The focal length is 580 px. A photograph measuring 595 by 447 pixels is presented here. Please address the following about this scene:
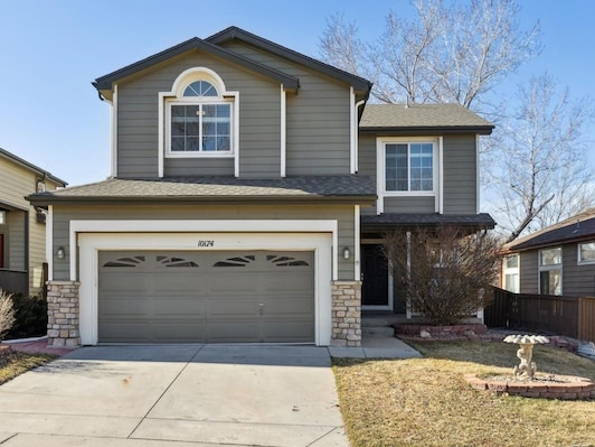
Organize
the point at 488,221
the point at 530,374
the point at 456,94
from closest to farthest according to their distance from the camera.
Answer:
the point at 530,374
the point at 488,221
the point at 456,94

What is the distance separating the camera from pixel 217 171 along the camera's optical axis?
12791 millimetres

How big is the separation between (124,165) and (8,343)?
435 cm

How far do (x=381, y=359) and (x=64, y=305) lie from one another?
621 cm

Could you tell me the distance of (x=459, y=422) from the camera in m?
6.67

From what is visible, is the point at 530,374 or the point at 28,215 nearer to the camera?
the point at 530,374

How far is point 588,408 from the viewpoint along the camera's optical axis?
7301mm

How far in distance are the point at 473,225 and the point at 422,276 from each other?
2945mm

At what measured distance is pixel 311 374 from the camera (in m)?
9.03

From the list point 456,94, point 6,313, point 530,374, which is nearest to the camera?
point 530,374

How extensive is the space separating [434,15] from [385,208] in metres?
15.4

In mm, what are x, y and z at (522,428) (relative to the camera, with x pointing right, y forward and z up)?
(2499, 6521, -2270)

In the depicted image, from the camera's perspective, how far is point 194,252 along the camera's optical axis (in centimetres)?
1171

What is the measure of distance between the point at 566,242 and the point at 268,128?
10.3 meters

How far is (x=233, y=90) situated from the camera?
12.8 m

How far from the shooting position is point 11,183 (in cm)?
1595

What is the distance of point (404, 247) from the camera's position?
1341 cm

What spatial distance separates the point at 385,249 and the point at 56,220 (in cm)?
746

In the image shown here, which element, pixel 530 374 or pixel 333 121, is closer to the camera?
pixel 530 374

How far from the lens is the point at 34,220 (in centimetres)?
1839

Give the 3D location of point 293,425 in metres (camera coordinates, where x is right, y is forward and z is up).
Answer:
(-0.05, 6.75, -2.33)

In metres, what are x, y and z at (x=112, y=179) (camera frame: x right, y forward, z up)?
(-4.03, 12.61, 0.95)

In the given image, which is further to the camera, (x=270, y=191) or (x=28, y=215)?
(x=28, y=215)
